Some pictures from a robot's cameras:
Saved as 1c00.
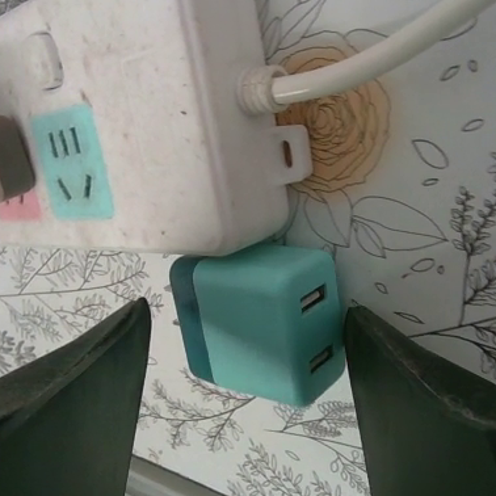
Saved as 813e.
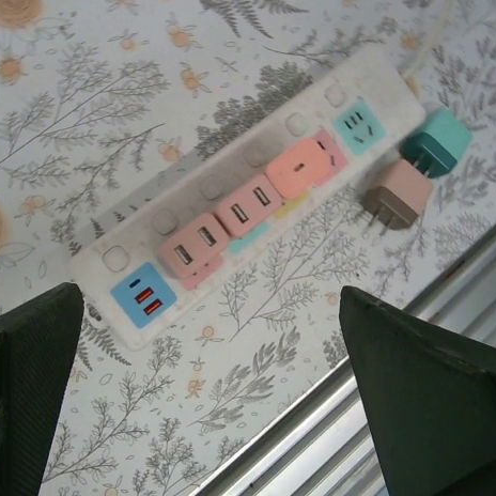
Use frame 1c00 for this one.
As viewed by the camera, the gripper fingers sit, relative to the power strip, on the right.
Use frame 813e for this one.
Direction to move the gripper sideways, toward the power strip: left.
